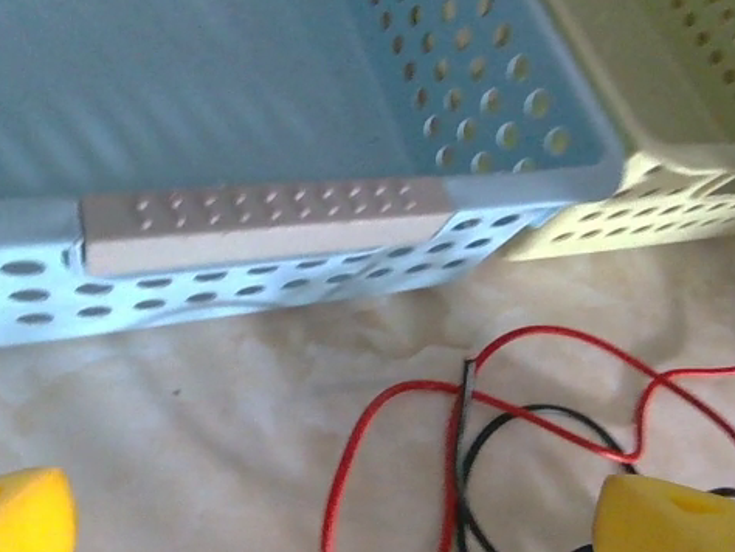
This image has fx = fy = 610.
In a 1x2 grid whose cells are indexed by increasing x, which cell contains the blue basket @ 158,113, column 0 or column 1?
Column 0.
If the two vertical halves of the frame changed places, would the part of the blue basket @ 158,113 be found to the left of the centre line?
No.
